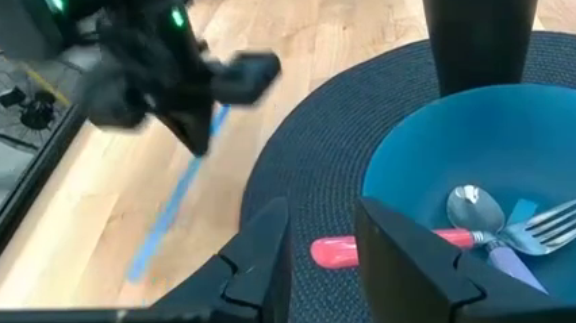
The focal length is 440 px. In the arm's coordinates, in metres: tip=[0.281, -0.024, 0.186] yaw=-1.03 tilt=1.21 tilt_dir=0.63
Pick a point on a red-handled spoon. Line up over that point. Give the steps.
Red-handled spoon: at (336, 249)
Spot straight below the gripper: below the picture
Gap right in the picture ≈ -0.008 m
Gap up in the picture ≈ 0.059 m
Picture right, in the arm's axes = (cos(yaw), sin(yaw)) = (cos(-1.03), sin(-1.03)) = (0.515, -0.857)
Picture up, in the arm's axes = (-sin(yaw), cos(yaw)) = (0.857, 0.515)
Move = gap right * picture right + gap up * picture up = -0.008 * (0.515, -0.857) + 0.059 * (0.857, 0.515) = (0.046, 0.037) m
Target = tip + move = (0.281, -0.024) + (0.046, 0.037) = (0.327, 0.013) m
Length of the move = sqrt(0.046^2 + 0.037^2) = 0.059 m
Lined up before moving (within 0.02 m)? 0.059 >= 0.02, so no
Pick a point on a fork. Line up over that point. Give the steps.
Fork: at (552, 223)
Spot straight below the gripper: below the picture
Gap right in the picture ≈ 0.122 m
Gap up in the picture ≈ 0.099 m
Picture right, in the arm's axes = (cos(yaw), sin(yaw)) = (cos(-1.03), sin(-1.03)) = (0.515, -0.857)
Picture up, in the arm's axes = (-sin(yaw), cos(yaw)) = (0.857, 0.515)
Move = gap right * picture right + gap up * picture up = 0.122 * (0.515, -0.857) + 0.099 * (0.857, 0.515) = (0.148, -0.054) m
Target = tip + move = (0.281, -0.024) + (0.148, -0.054) = (0.429, -0.078) m
Length of the move = sqrt(0.148^2 + (-0.054)^2) = 0.158 m
Lined up before moving (within 0.02 m)? 0.158 >= 0.02, so no
